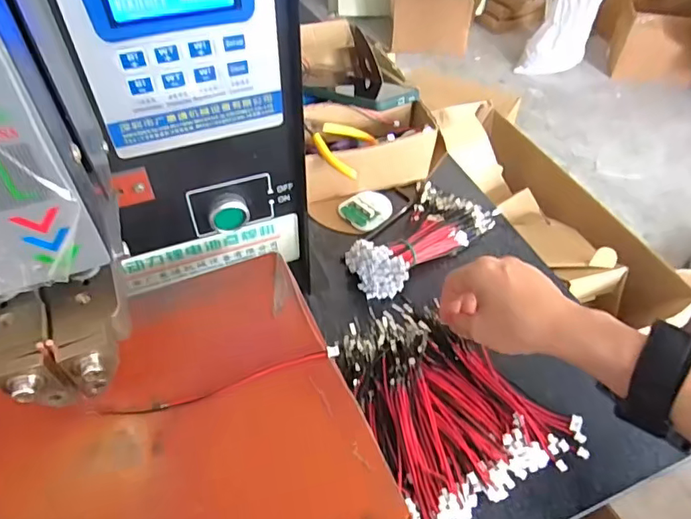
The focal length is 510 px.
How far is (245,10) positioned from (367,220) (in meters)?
0.30

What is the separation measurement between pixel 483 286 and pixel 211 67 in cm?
23.6

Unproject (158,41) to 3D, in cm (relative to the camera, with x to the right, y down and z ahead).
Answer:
(-10.1, -11.7, 27.3)

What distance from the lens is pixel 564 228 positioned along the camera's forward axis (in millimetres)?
1107

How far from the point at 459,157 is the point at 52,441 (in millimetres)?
1192

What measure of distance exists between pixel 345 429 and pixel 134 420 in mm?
120

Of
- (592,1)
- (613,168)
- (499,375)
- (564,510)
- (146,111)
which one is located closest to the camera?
(146,111)

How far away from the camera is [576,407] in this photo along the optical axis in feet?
1.38

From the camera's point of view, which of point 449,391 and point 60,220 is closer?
point 60,220

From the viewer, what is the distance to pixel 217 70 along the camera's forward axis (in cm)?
29.6

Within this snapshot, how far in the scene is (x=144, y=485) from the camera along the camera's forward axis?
0.851ft

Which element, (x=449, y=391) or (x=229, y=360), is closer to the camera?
(x=229, y=360)

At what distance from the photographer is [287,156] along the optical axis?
36.3 cm

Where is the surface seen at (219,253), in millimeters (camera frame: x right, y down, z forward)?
(-101, -5, 405)

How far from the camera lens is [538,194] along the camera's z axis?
1.17m

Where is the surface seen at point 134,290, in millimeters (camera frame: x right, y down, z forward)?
(-163, 24, 391)

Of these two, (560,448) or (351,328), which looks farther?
(351,328)

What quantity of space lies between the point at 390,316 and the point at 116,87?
0.968 feet

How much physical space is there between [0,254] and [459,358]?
1.175 ft

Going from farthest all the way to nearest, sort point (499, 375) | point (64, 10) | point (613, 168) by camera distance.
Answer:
point (613, 168), point (499, 375), point (64, 10)

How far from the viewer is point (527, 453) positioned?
1.267 ft

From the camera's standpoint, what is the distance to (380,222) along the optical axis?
56.4cm

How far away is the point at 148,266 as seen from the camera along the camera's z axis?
38.6 centimetres
